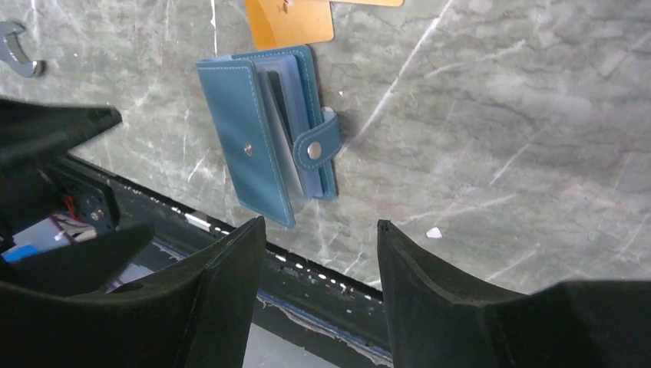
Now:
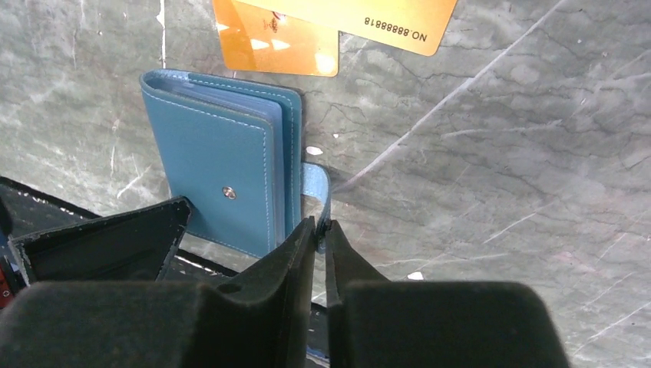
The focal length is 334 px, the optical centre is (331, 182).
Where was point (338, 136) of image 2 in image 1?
[342, 93]
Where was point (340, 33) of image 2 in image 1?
[331, 3]
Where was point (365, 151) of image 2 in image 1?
[366, 103]
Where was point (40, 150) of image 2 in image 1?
[139, 146]
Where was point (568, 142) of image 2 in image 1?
[538, 61]
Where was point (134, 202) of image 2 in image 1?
[199, 183]
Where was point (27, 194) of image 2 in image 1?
[130, 187]
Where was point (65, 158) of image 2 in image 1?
[154, 150]
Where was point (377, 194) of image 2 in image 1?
[382, 144]
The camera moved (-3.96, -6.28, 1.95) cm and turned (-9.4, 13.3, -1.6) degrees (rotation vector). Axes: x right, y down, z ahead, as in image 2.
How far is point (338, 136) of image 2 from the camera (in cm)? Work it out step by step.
In image 1: (342, 93)
Lens distortion: small
With the camera's turn undone = (342, 93) rotated by (9.4, -13.3, 1.6) degrees = (265, 28)
Parallax in y = 28 - 136 = -108 px
Pixels from centre = 28 - 182 = -154 px
Depth = (focal length * move down - pixels from centre * move ahead) / parallax = (334 * (-6.28) - (-154) * 1.95) / (-108) = (-2097.52 - (-300.3)) / (-108) = -1797.22 / (-108) = 16.6 cm
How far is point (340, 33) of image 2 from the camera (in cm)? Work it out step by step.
In image 1: (331, 3)
Lens distortion: small
With the camera's turn undone = (331, 3) rotated by (9.4, -13.3, 1.6) degrees = (254, -83)
Parallax in y = -83 - 33 = -116 px
Pixels from centre = -83 - 182 = -265 px
Depth = (focal length * move down - pixels from centre * move ahead) / parallax = (334 * (-6.28) - (-265) * 1.95) / (-116) = (-2097.52 - (-516.75)) / (-116) = -1580.77 / (-116) = 13.6 cm
